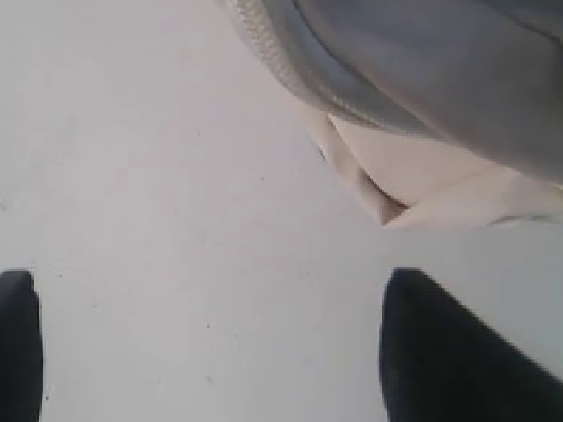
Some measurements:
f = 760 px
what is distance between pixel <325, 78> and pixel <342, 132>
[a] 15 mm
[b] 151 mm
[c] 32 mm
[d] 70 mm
d
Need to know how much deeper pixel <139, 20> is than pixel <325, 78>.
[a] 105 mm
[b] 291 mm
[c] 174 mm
a
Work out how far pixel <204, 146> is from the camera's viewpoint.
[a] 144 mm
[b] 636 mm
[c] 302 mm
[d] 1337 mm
c
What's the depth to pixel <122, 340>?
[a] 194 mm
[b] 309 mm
b
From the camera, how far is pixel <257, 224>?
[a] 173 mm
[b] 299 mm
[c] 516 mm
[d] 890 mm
b
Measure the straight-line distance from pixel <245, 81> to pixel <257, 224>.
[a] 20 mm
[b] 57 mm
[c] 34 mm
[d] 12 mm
b
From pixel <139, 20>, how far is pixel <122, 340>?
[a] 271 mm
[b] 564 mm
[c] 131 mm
c
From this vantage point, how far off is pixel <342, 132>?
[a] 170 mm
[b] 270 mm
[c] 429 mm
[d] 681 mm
b
